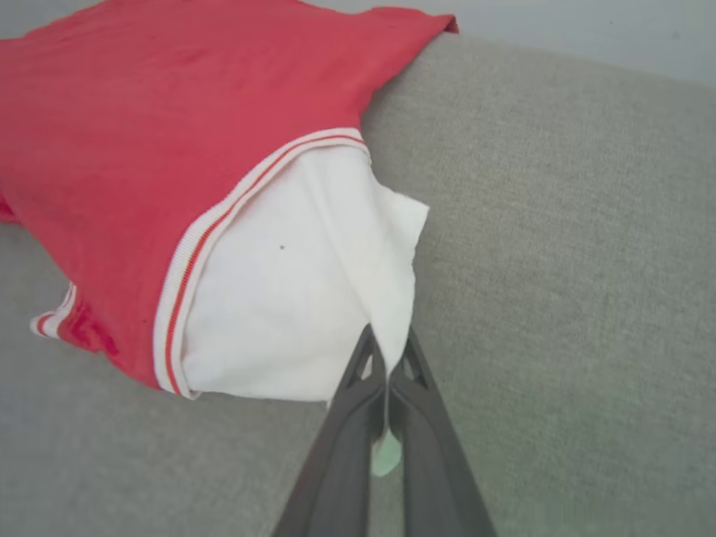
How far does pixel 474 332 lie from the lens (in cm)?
17.3

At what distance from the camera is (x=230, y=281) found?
142mm

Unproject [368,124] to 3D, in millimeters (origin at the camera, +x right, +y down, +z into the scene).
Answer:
(6, -92, 238)

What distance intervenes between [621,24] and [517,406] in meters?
0.414

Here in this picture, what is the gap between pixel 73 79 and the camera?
252 mm

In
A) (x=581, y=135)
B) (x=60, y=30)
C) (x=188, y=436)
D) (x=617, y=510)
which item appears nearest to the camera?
(x=617, y=510)

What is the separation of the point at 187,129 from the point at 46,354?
14.5 centimetres

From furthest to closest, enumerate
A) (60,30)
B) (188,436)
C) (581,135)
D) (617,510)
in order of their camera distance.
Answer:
(60,30) > (581,135) > (188,436) > (617,510)

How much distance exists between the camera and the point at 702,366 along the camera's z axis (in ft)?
0.508

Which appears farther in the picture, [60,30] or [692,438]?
[60,30]

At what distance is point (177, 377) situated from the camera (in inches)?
5.63

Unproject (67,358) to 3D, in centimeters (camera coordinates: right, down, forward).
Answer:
(-15.5, 4.8, 20.3)

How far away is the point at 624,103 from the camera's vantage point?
0.231 m

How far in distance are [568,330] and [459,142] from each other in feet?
0.413

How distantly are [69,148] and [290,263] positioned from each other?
0.167 meters

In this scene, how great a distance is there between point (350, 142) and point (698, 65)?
432 millimetres

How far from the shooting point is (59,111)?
23.1cm

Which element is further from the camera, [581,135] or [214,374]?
[581,135]

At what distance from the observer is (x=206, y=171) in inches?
7.44

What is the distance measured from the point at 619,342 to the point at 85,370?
267 mm

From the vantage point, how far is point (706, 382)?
5.99 inches

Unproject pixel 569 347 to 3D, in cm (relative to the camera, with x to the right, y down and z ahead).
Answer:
(9.8, 3.7, 16.5)

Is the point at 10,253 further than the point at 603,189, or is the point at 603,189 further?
the point at 10,253
